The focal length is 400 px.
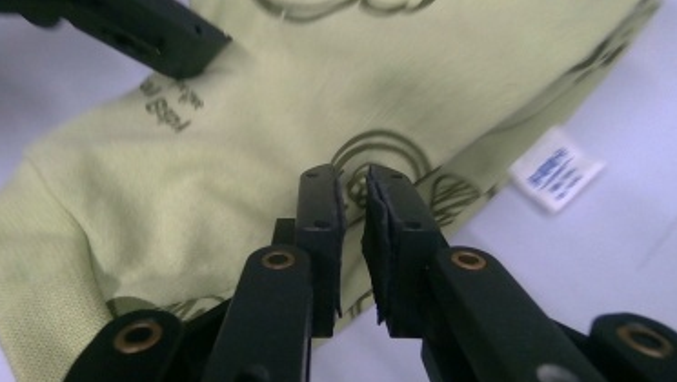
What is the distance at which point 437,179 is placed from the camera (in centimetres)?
13.0

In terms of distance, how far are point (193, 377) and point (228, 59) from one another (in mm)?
92

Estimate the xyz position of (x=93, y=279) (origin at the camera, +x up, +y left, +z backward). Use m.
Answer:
(-0.024, 0.067, -0.104)

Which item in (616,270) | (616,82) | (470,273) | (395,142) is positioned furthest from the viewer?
(616,82)

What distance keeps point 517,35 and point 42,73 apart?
0.672ft

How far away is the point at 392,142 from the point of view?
9.8cm

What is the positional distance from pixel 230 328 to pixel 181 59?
0.079 metres

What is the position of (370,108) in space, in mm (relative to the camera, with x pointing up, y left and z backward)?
(21, -8, -98)

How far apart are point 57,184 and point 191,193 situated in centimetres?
3.7

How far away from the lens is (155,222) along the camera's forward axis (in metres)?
0.104

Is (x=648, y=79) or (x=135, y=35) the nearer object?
(x=135, y=35)

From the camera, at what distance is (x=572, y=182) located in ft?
0.480

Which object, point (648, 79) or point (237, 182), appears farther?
point (648, 79)

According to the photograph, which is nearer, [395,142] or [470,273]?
[470,273]

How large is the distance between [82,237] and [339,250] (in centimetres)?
7.7

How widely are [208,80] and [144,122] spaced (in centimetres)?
2.2

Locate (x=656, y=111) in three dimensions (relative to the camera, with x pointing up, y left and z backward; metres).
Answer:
(0.030, -0.119, -0.153)

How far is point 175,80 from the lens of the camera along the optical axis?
0.394 ft

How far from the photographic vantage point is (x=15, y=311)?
0.098 meters

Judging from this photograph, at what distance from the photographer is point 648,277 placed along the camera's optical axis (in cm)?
13.4

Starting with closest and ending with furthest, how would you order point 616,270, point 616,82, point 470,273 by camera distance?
1. point 470,273
2. point 616,270
3. point 616,82

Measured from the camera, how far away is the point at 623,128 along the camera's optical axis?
0.500ft

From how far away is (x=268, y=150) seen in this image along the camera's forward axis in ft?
0.342
